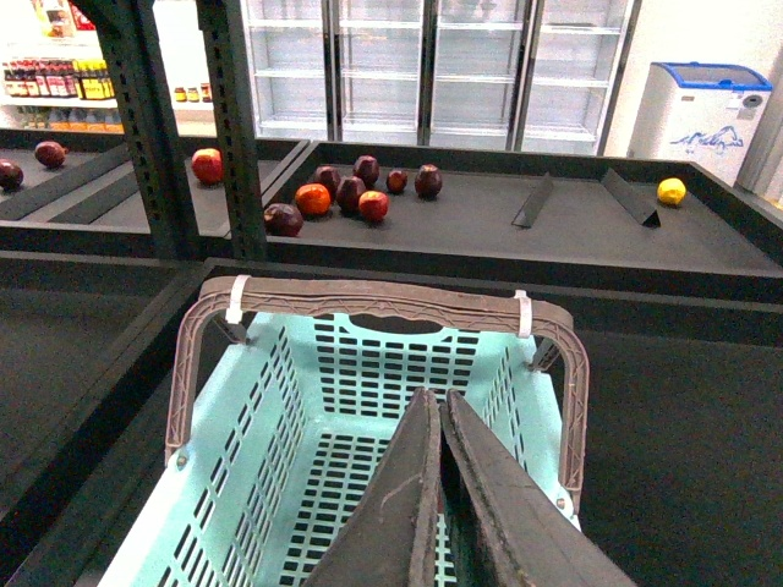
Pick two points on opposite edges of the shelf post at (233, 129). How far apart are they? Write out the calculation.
True size ≈ 6.0 cm
Endpoints: (216, 132), (254, 126)
Size in pixels = sqrt((254 - 216)^2 + (132 - 126)^2) = 38 px
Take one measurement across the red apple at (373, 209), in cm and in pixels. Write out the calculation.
True size ≈ 7.4 cm
Endpoints: (373, 191), (373, 221)
Size in pixels = 221 - 191 = 30 px
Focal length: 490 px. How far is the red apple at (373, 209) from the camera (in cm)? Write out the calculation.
Distance from the camera = focal length * true size / size in pixels = 490 * 7.4 / 30 = 120.9 cm
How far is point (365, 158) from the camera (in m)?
1.397
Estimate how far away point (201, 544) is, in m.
0.358
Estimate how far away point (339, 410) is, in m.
0.628
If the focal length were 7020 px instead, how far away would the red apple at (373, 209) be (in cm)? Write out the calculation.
Distance from the camera = focal length * true size / size in pixels = 7020 * 7.4 / 30 = 1731.6 cm
